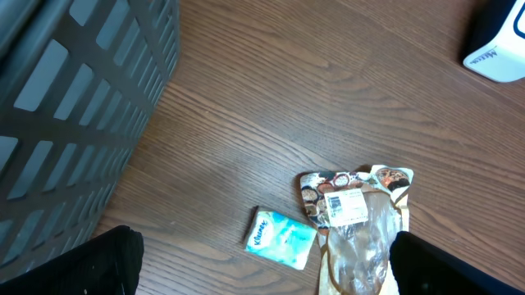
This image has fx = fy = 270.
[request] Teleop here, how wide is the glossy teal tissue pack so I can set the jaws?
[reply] 0.051 meters
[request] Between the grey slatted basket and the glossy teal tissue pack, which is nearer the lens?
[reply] the grey slatted basket
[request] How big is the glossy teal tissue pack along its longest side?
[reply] 0.075 meters
